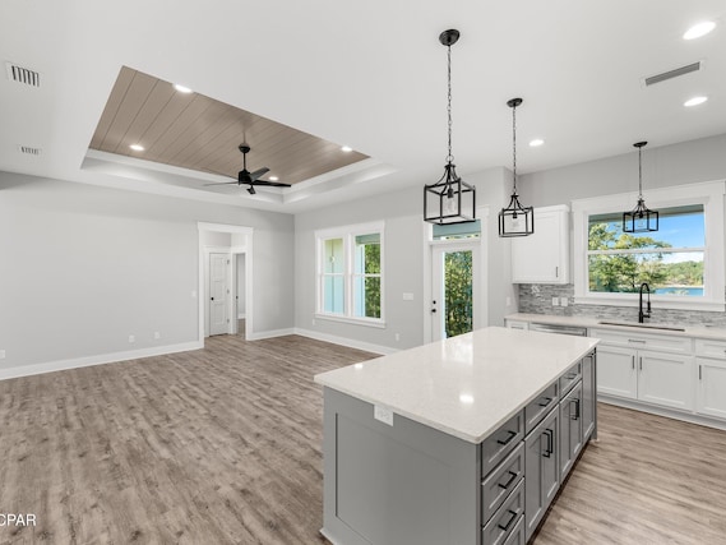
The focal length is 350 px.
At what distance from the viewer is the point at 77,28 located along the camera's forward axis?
6.62ft

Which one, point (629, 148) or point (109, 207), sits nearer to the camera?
point (629, 148)

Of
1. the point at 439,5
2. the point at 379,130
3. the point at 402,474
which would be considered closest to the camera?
the point at 402,474

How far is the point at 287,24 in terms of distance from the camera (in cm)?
202

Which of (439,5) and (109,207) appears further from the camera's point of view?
(109,207)

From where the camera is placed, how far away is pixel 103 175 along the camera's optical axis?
4941 millimetres

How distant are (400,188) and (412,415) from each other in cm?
499

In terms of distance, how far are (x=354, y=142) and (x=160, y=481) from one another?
3549mm

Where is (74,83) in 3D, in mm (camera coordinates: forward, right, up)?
(2585, -2220, 1454)

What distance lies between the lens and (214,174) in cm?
598

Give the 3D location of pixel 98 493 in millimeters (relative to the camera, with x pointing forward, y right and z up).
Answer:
(2276, -1786, -1490)

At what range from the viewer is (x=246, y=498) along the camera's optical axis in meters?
2.27

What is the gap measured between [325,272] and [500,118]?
5017 millimetres

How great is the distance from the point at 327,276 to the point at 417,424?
6.23 m

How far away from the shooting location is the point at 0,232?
465 cm

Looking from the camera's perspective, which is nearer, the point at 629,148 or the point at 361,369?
the point at 361,369

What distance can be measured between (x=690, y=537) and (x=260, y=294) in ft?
23.0

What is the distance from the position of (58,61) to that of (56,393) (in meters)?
3.81

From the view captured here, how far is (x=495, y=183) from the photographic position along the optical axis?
4.83 m

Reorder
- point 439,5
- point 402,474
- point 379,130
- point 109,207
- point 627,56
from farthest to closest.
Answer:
point 109,207 > point 379,130 > point 627,56 > point 439,5 > point 402,474

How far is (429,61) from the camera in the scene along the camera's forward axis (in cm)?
242

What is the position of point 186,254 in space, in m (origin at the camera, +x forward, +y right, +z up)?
(6.41, -3.33, 0.34)

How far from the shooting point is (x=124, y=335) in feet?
18.6
